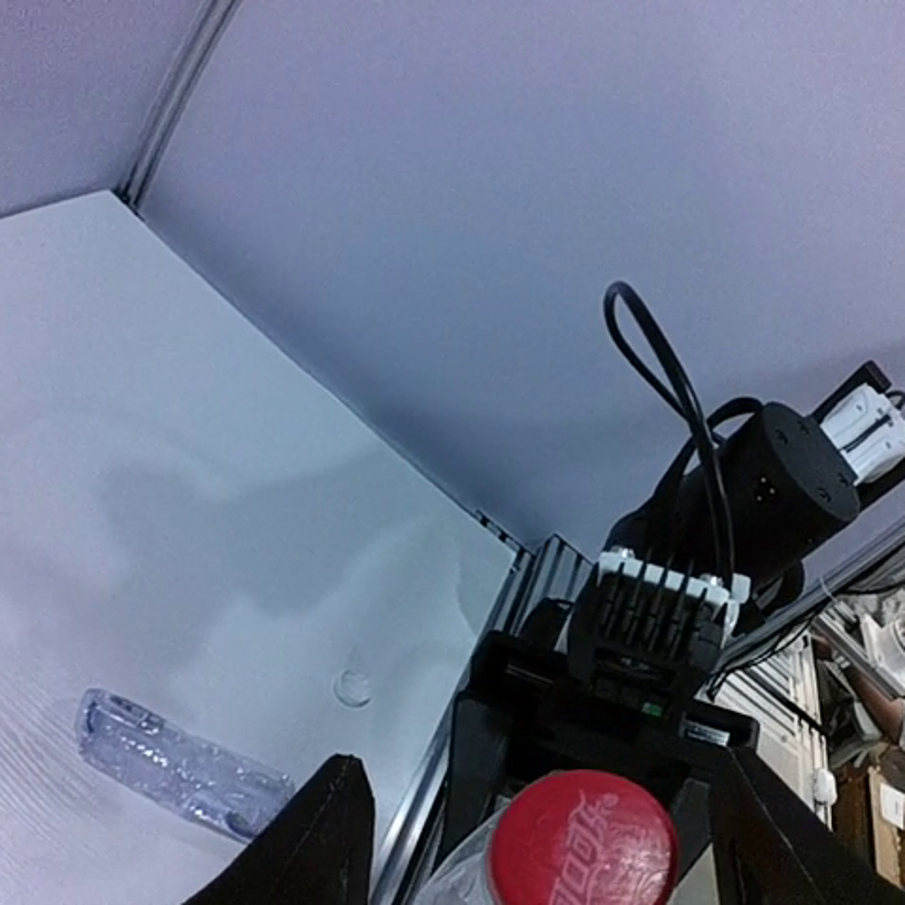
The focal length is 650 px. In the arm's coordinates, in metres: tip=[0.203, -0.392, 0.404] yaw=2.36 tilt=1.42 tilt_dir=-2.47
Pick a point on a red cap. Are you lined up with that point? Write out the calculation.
Red cap: pixel (581, 839)
Where the gripper would land if it went straight down: below the image
Offset right in the image ≈ 0.011 m
Offset up in the image ≈ -0.011 m, after correcting for the viewing angle (in raw pixels, the point is above the landing spot)
Image right, in the arm's axes = (cos(yaw), sin(yaw)) = (cos(2.36), sin(2.36)) = (-0.710, 0.704)
Image up, in the arm's axes = (-sin(yaw), cos(yaw)) = (-0.704, -0.710)
Move = offset right × image right + offset up × image up = 0.011 × (-0.710, 0.704) + (-0.011) × (-0.704, -0.710) = (0.000, 0.016) m
Target = tip + move = (0.203, -0.392) + (0.000, 0.016) = (0.203, -0.376) m
Length of the move = √(0.000² + 0.016²) = 0.016 m
Lined up (within 0.02 m)? 0.016 < 0.02, so yes
